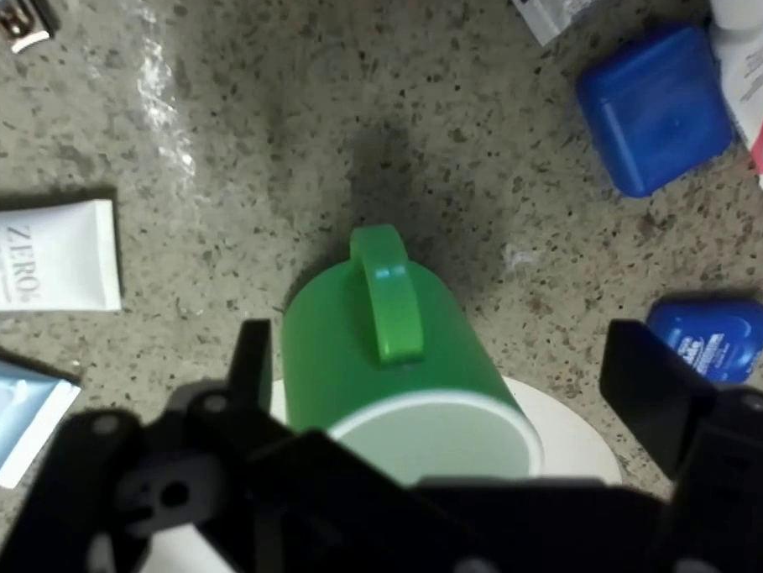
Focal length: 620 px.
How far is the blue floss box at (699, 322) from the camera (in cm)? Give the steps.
Physical size ~ 4.9 cm
Endpoints: (656, 300), (758, 354)
Apparent size = sqrt((758 - 656)**2 + (354 - 300)**2) = 115 px
Depth = focal length * physical size / apparent size = 620 * 4.9 / 115 = 26.4 cm
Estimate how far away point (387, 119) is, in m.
0.211
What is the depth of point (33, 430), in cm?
25.0
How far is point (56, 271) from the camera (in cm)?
20.8
